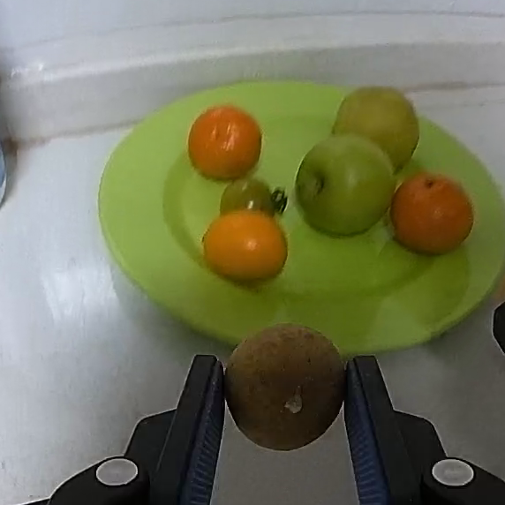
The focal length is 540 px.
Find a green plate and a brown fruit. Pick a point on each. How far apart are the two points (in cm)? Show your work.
Green plate: pixel (360, 289), depth: about 25.5 cm
Brown fruit: pixel (287, 373), depth: about 11.0 cm
Offset in the image plane: about 3.6 cm
Depth offset = 25.5 - 11.0 = 14.5 cm
Distance = sqrt(offset in the image plane^2 + depth offset^2) = sqrt(3.6^2 + 14.5^2) = 14.9 cm
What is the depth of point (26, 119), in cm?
32.0
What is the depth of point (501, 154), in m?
0.36
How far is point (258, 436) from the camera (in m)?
0.11
